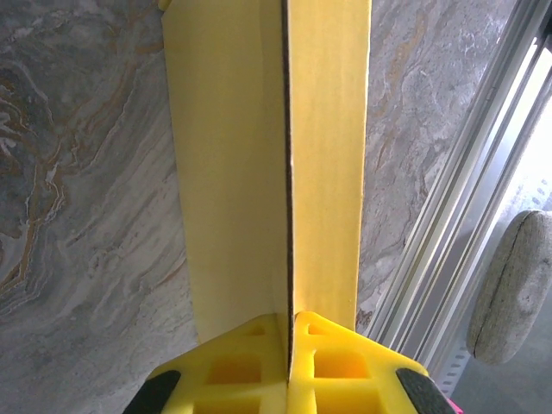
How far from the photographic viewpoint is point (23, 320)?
18.5 cm

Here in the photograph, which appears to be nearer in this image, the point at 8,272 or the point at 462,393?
the point at 8,272

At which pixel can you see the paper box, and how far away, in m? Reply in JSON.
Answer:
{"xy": [233, 172], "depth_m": 0.120}

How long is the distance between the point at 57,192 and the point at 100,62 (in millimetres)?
71

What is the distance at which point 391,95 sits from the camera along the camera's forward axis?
9.69 inches

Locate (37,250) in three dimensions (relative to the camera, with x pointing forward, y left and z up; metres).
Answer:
(0.179, 0.130, -0.023)

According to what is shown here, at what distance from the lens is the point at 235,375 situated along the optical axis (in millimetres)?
71

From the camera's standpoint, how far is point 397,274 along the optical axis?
0.976ft

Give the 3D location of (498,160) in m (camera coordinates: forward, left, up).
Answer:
(0.316, -0.206, 0.044)

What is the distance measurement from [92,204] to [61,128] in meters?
0.042

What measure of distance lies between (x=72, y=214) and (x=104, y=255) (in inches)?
1.16

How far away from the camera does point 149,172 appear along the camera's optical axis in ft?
0.631

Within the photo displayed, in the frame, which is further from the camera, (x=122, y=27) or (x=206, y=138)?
(x=122, y=27)

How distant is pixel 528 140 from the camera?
32.6 cm

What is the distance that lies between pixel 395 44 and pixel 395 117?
0.166 feet

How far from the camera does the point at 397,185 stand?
0.271 m

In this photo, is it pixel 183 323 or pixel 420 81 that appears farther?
pixel 420 81

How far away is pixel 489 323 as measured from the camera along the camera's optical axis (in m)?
0.328
